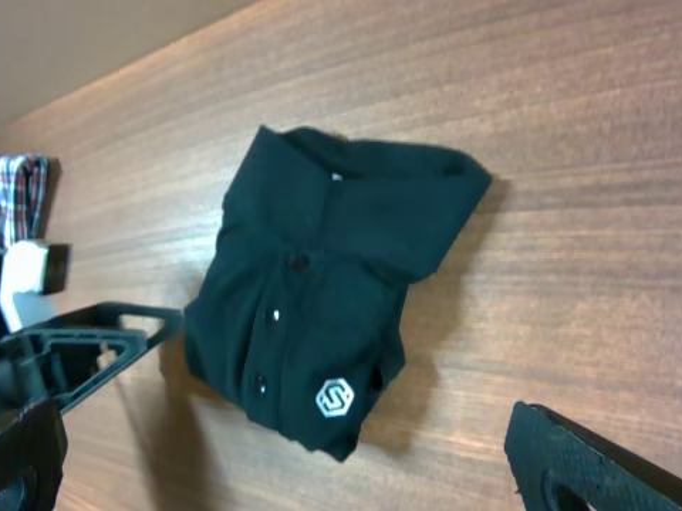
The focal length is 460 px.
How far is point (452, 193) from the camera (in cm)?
28.2
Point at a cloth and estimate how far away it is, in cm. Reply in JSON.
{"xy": [12, 176], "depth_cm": 62.0}
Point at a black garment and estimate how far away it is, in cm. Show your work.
Pixel: (347, 212)
Edge pixels: (248, 415), (379, 143)
Size in pixels = sqrt((379 - 248)**2 + (415 - 143)**2) = 302 px
True size ~ 21.6 cm
Distance from the camera = focal length * true size / size in pixels = 460 * 21.6 / 302 = 32.9 cm
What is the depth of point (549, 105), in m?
0.280
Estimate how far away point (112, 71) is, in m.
0.588
